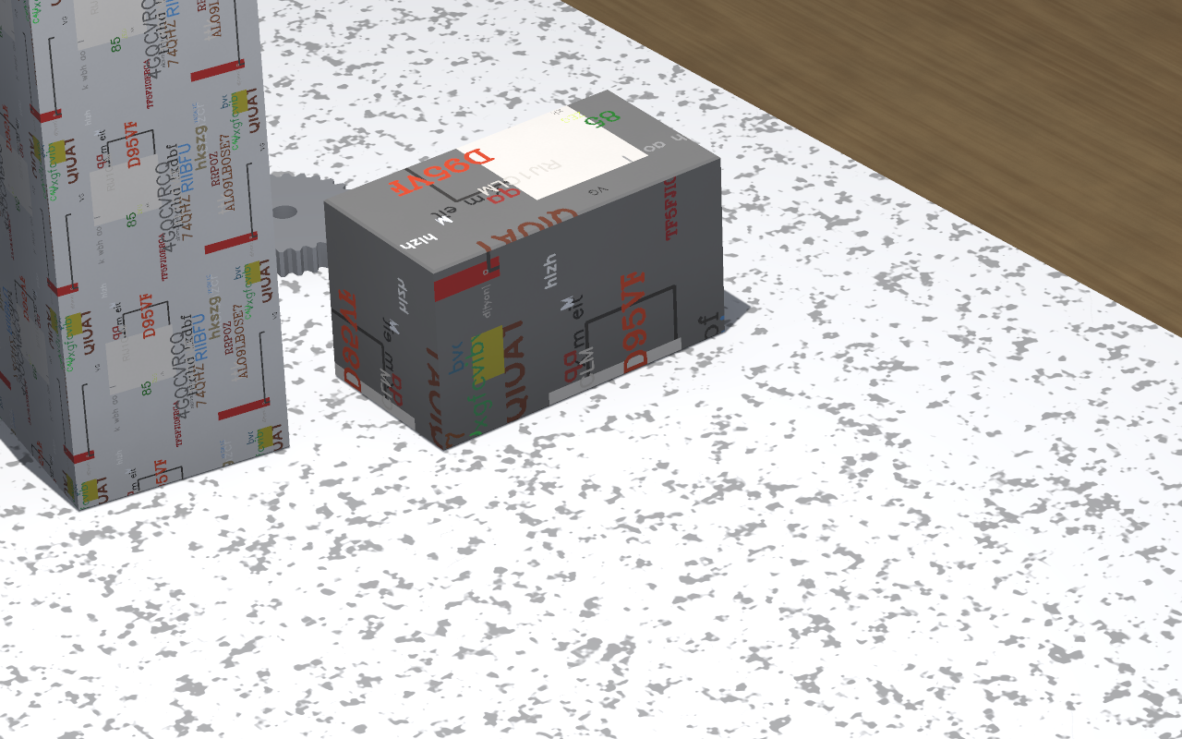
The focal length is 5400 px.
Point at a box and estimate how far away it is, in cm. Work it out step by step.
Position in the image: (525, 267)
Edges: (333, 344), (721, 193)
Apparent size = √((721 − 333)² + (344 − 193)²) = 416 px
Real size ≈ 13.7 cm
Distance = focal length × real size / apparent size = 5400 × 13.7 / 416 = 177.8 cm
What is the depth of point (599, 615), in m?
1.669
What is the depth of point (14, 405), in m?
1.760
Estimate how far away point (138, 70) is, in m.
1.663
